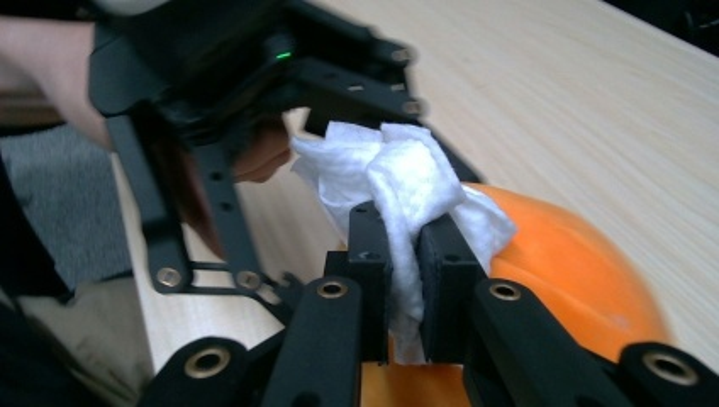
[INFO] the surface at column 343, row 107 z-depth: 5 in.
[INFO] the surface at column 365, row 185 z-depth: 4 in.
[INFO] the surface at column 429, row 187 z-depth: 4 in.
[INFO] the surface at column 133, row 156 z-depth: 4 in.
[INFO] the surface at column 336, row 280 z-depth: 3 in.
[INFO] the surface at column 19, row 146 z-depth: 49 in.
